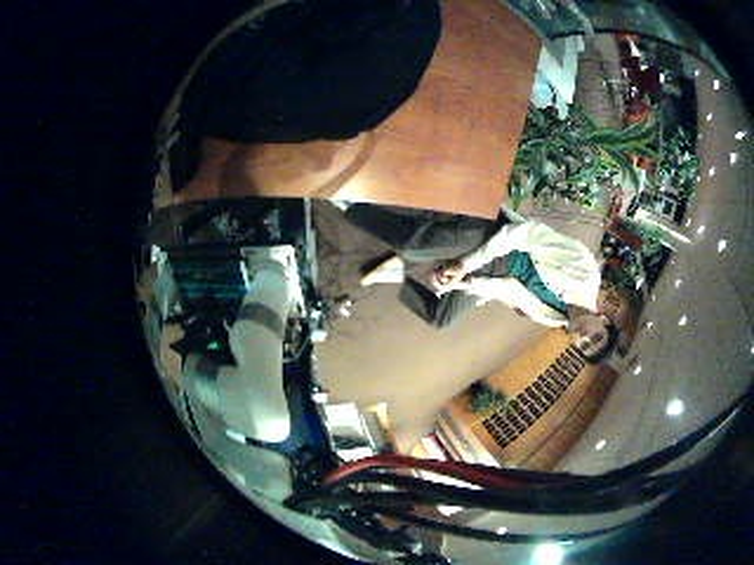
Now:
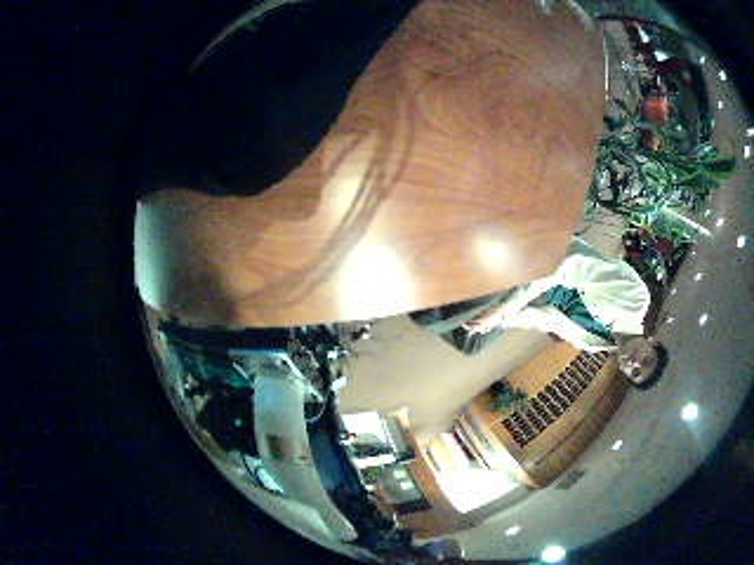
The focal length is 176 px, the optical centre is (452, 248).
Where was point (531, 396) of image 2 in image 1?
[511, 398]
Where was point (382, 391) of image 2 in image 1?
[362, 380]
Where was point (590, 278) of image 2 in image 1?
[539, 244]
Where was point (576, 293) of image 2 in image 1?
[531, 262]
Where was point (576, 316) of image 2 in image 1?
[532, 287]
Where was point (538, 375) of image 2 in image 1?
[518, 376]
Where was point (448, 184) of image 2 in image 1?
[412, 136]
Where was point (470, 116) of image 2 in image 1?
[424, 108]
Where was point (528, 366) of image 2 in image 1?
[508, 366]
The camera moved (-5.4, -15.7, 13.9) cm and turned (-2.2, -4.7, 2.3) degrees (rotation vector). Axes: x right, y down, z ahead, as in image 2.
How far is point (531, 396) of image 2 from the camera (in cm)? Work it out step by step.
Match in image 1: (511, 398)
Lens distortion: too large to triangulate
Depth ≈ 332.9 cm
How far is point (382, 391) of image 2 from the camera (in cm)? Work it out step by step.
Match in image 1: (362, 380)
Lens distortion: too large to triangulate
Depth ≈ 162.9 cm
